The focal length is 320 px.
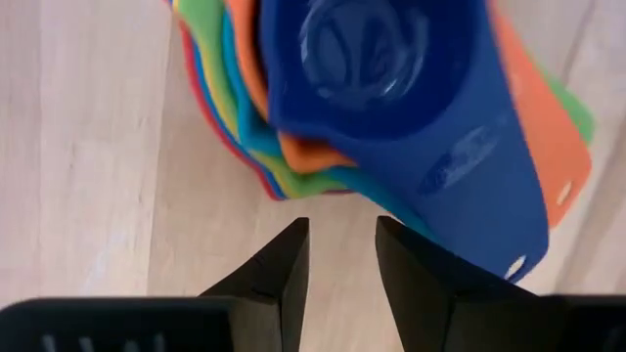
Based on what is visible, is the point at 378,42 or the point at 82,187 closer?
the point at 378,42

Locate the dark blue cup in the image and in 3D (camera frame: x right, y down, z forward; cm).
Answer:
(406, 108), at (2.3, -1.8, 8.0)

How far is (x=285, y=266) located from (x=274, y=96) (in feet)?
0.127

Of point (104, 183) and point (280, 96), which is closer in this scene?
point (280, 96)

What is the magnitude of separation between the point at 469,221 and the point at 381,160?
1.42 inches

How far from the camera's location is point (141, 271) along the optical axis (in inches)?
5.96

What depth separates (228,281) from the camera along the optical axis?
6.4 centimetres

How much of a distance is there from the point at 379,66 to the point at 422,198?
0.037 meters

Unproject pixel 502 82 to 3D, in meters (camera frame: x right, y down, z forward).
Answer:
(0.046, -0.024, 0.077)

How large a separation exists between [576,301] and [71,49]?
0.551ft

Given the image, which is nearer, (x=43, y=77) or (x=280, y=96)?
(x=280, y=96)

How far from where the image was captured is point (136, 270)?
151 mm

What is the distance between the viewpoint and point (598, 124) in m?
0.170

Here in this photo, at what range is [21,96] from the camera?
0.414 feet

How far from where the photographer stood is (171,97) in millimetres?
135

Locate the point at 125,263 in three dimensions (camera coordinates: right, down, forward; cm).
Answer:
(-9.0, 4.0, 14.9)

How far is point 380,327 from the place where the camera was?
0.592 ft

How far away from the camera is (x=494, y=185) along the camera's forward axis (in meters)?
0.089
